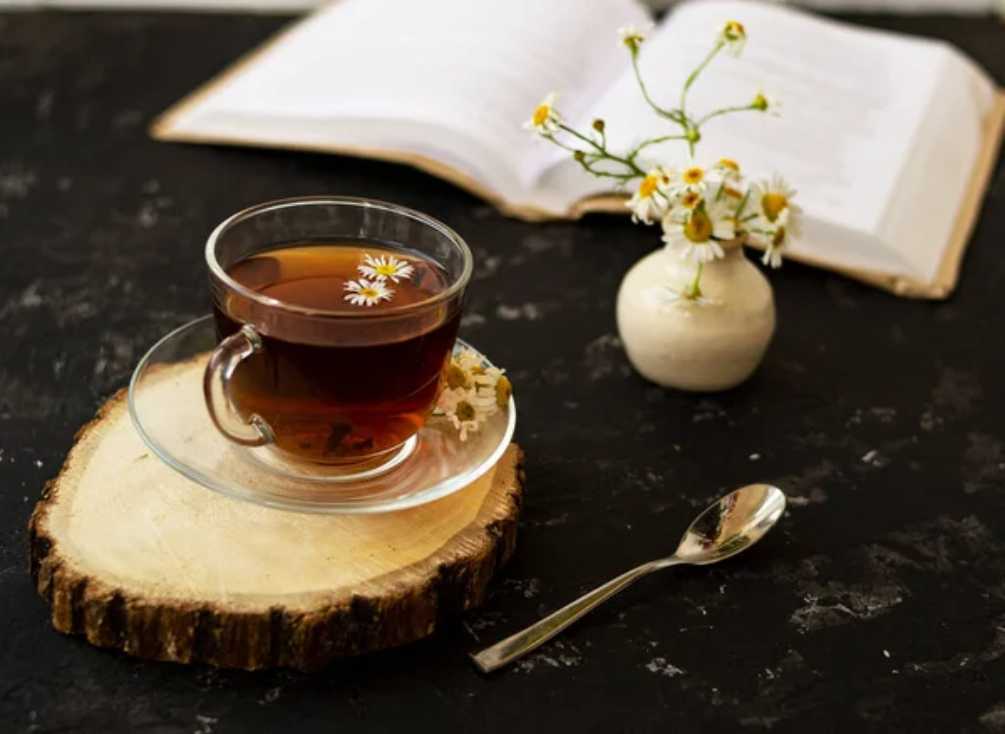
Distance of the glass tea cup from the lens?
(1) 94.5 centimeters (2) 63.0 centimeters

2

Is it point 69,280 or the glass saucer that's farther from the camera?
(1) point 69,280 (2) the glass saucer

1

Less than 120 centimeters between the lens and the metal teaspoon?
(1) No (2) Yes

2

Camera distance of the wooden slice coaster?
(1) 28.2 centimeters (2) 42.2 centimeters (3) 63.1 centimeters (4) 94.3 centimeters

3

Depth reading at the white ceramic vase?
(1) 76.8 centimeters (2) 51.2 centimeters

1

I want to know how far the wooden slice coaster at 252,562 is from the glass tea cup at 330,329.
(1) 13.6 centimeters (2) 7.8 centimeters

2

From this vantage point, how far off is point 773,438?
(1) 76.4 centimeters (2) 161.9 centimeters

1

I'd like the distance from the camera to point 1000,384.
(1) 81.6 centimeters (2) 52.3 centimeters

1

